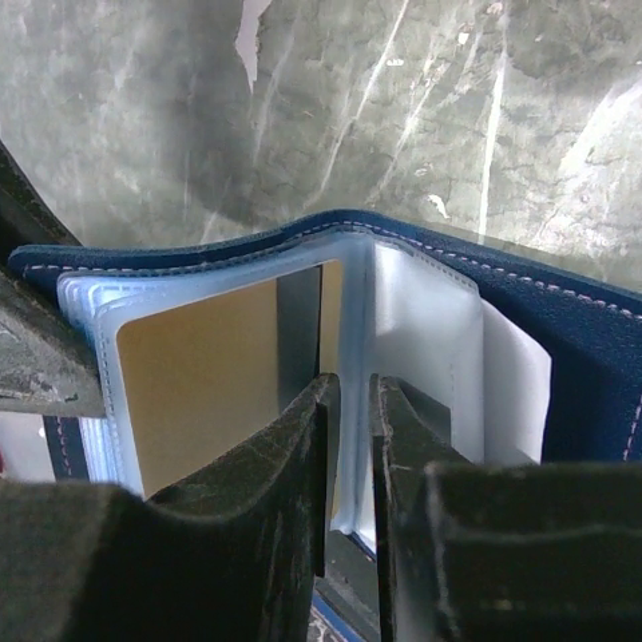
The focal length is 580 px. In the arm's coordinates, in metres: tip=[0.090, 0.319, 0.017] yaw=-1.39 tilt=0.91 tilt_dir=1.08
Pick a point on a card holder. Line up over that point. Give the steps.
Card holder: at (589, 355)
Going straight down, the gripper lands at: (381, 379)
Offset right in the picture ≈ 0.056 m
Offset up in the picture ≈ 0.025 m
Picture right, in the arm's axes = (cos(yaw), sin(yaw)) = (cos(-1.39), sin(-1.39)) = (0.180, -0.984)
Picture up, in the arm's axes = (-sin(yaw), cos(yaw)) = (0.984, 0.180)
Move = offset right * picture right + offset up * picture up = 0.056 * (0.180, -0.984) + 0.025 * (0.984, 0.180) = (0.035, -0.051) m
Goal = tip + move = (0.090, 0.319) + (0.035, -0.051) = (0.125, 0.268) m
Length of the move = sqrt(0.035^2 + (-0.051)^2) = 0.062 m
Lined up before moving (within 0.02 m)? 0.062 >= 0.02, so no
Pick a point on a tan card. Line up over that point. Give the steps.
Tan card: at (201, 381)
Going straight down, the gripper lands at: (381, 379)
Offset right in the picture ≈ -0.015 m
Offset up in the picture ≈ 0.009 m
Picture right, in the arm's axes = (cos(yaw), sin(yaw)) = (cos(-1.39), sin(-1.39)) = (0.180, -0.984)
Picture up, in the arm's axes = (-sin(yaw), cos(yaw)) = (0.984, 0.180)
Move = offset right * picture right + offset up * picture up = -0.015 * (0.180, -0.984) + 0.009 * (0.984, 0.180) = (0.006, 0.016) m
Goal = tip + move = (0.090, 0.319) + (0.006, 0.016) = (0.096, 0.335) m
Length of the move = sqrt(0.006^2 + 0.016^2) = 0.017 m
Lined up before moving (within 0.02 m)? 0.017 < 0.02, so yes
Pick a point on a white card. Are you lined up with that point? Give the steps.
White card: at (515, 381)
Going straight down, the gripper lands at: (381, 379)
Offset right in the picture ≈ 0.043 m
Offset up in the picture ≈ 0.016 m
Picture right, in the arm's axes = (cos(yaw), sin(yaw)) = (cos(-1.39), sin(-1.39)) = (0.180, -0.984)
Picture up, in the arm's axes = (-sin(yaw), cos(yaw)) = (0.984, 0.180)
Move = offset right * picture right + offset up * picture up = 0.043 * (0.180, -0.984) + 0.016 * (0.984, 0.180) = (0.023, -0.039) m
Goal = tip + move = (0.090, 0.319) + (0.023, -0.039) = (0.113, 0.280) m
Length of the move = sqrt(0.023^2 + (-0.039)^2) = 0.045 m
Lined up (within 0.02 m)? 0.045 >= 0.02, so no
